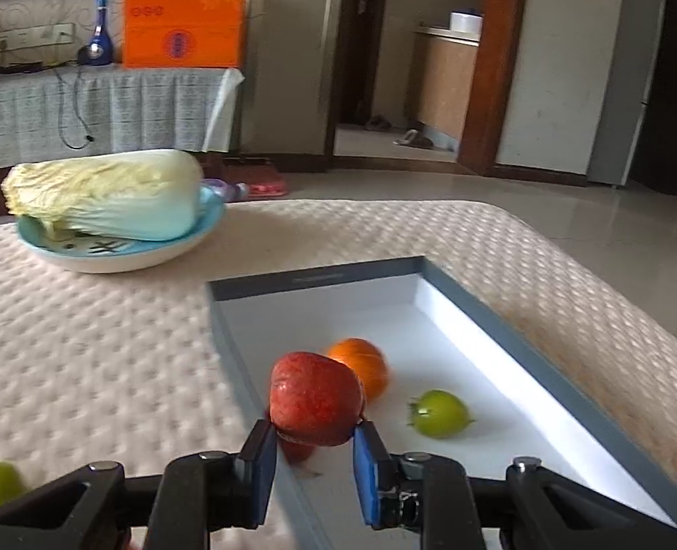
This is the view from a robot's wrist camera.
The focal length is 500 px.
What's the front-to-back distance from the surface at x=146, y=424 to the surface at x=479, y=191, relative to the camera?
=> Approximately 226.5cm.
which is nearer, the surface at x=154, y=390 or the surface at x=122, y=326
=> The surface at x=154, y=390.
Give me the direct distance from the surface at x=646, y=196 to the surface at x=28, y=323.
=> Approximately 400.5cm.
Does the surface at x=646, y=196 appear closer to the camera than the surface at x=196, y=403 in this picture? True or false?
=> False.
what depth is the surface at x=28, y=323 at
=> Approximately 31.6cm.
How far apart are the surface at x=196, y=403 and the surface at x=122, y=326 in real space, point to point?
=> Approximately 9.9cm.
